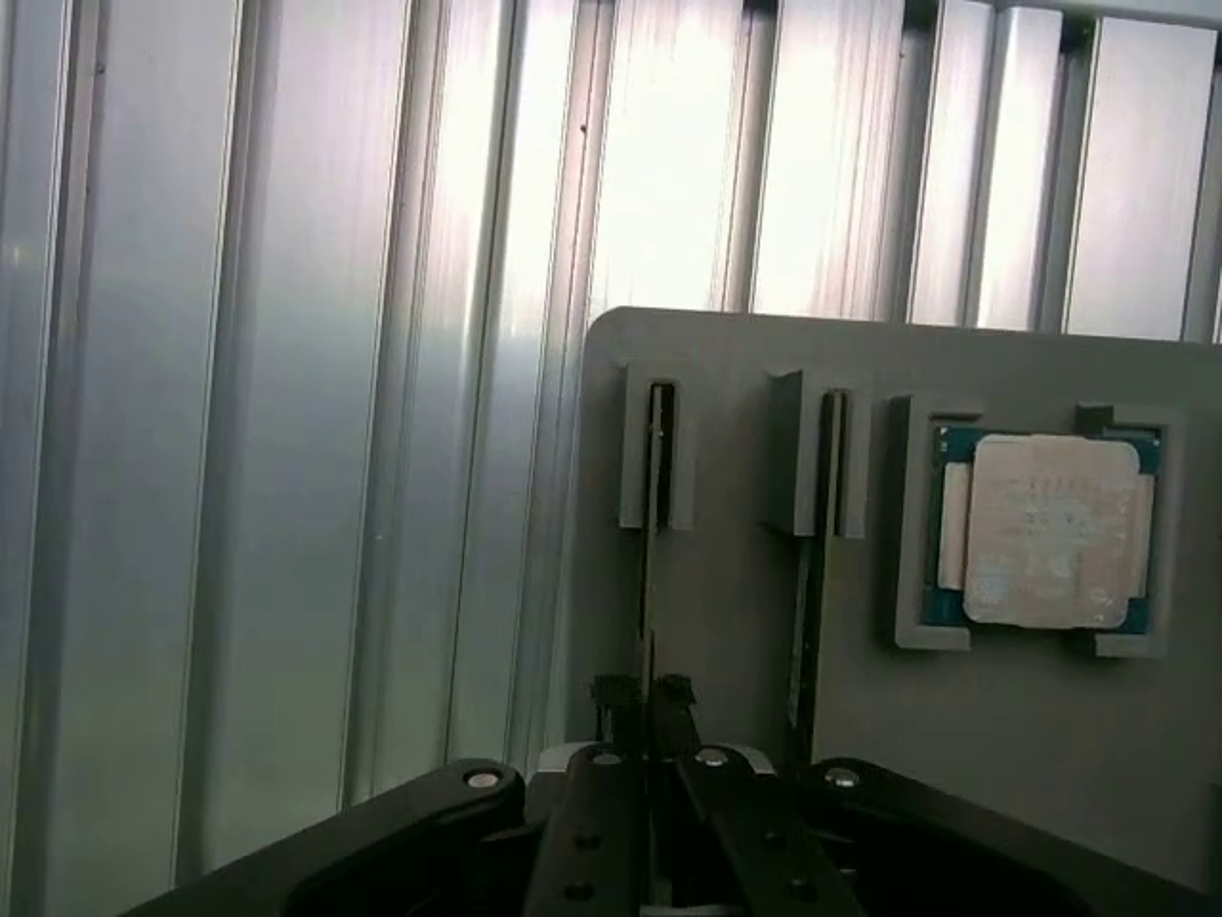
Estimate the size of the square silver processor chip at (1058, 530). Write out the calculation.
Actual size ≈ 4.4 cm
Edges: (1049, 630), (1067, 436)
Size in the image = √((1067 - 1049)² + (630 - 436)²) = 195 px
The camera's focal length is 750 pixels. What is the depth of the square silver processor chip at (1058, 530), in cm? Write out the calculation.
Depth = focal length · actual size / size in the image = 750 · 4.4 / 195 = 16.9 cm
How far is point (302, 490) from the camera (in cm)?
18.1
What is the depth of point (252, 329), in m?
0.180
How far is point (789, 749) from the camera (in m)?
0.174
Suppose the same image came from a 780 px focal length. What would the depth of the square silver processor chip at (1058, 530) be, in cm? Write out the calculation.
Depth = focal length · actual size / size in the image = 780 · 4.4 / 195 = 17.6 cm
